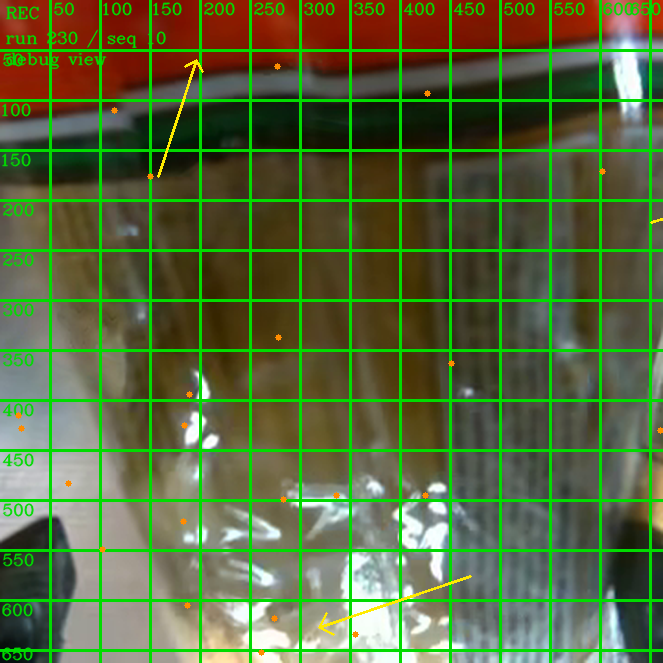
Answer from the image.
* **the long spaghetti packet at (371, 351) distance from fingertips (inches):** 1.4
